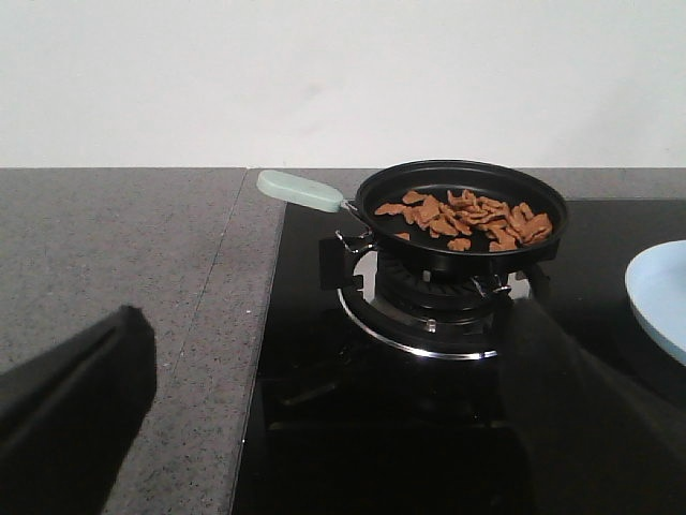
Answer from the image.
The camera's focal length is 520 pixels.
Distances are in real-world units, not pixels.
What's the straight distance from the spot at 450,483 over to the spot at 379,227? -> Approx. 16.9 cm
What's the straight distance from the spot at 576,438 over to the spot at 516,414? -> Approx. 1.8 cm
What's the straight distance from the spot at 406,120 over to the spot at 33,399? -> Approx. 63.2 cm
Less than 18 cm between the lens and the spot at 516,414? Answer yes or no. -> Yes
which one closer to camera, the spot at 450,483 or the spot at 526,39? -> The spot at 450,483
